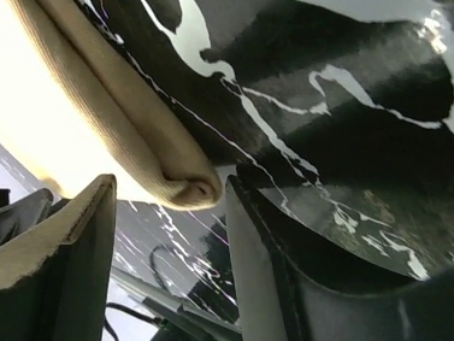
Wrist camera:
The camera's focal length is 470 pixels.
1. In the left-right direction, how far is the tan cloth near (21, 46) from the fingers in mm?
Left by 44 mm.
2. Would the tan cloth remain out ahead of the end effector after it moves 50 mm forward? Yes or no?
No.
